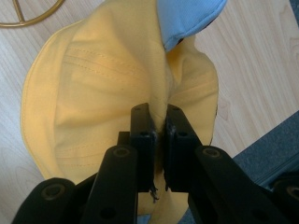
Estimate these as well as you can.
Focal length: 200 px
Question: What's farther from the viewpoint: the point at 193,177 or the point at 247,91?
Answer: The point at 247,91.

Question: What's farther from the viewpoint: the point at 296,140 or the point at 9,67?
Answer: The point at 296,140.

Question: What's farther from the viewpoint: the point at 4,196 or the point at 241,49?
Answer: The point at 241,49.

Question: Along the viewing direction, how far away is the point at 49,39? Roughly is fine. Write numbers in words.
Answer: Twenty-three centimetres.

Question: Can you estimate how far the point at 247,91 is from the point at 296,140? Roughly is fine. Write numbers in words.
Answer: One hundred sixteen centimetres.

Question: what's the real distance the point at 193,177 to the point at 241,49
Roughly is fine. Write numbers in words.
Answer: Thirty-one centimetres.

